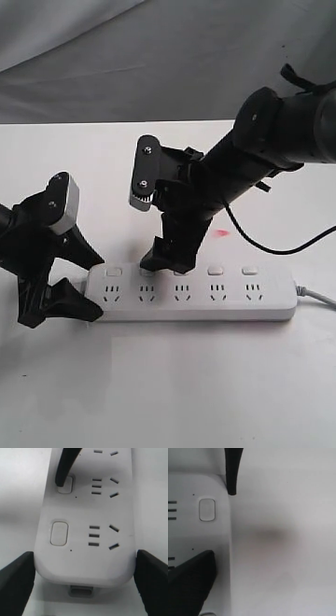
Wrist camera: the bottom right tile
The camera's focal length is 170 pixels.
Left or right: which way must the jaws travel to line up with the strip at (x=186, y=490)?
1: left 2: right

1

Up or down in my own frame, to aim at the strip at (x=186, y=490)?
1: up 2: down

1

What's the approach distance from the fingertips to the strip at (x=186, y=490)?
1: 125 mm 2: 64 mm 3: 241 mm 4: 33 mm

4

